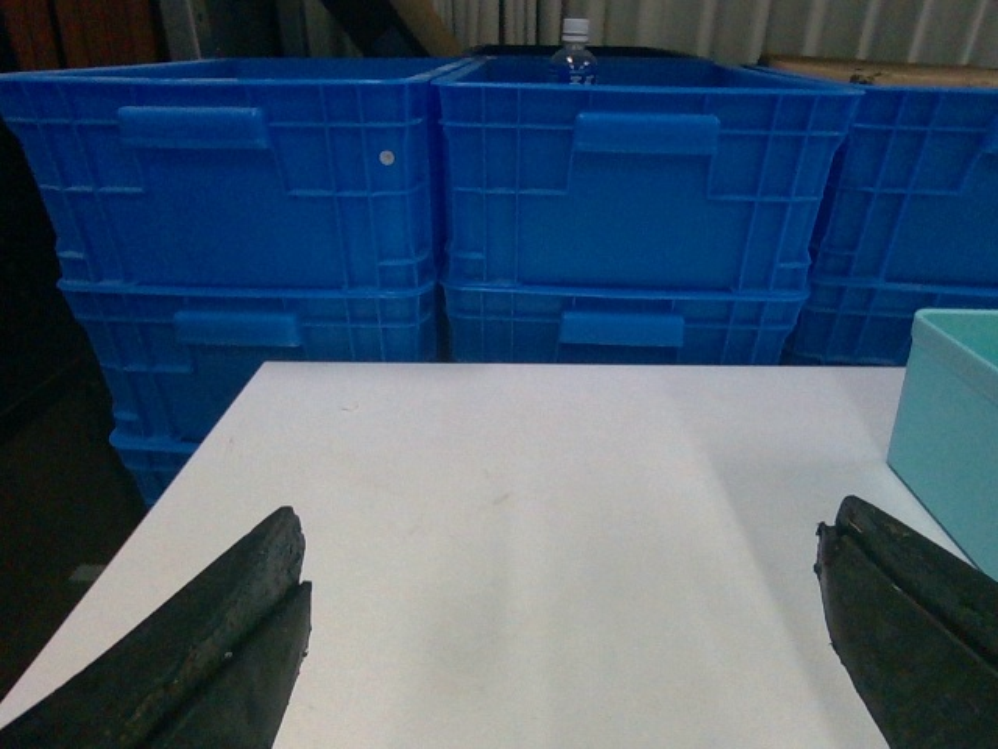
finger-to-blue box at (677, 172) gap ... 444 mm
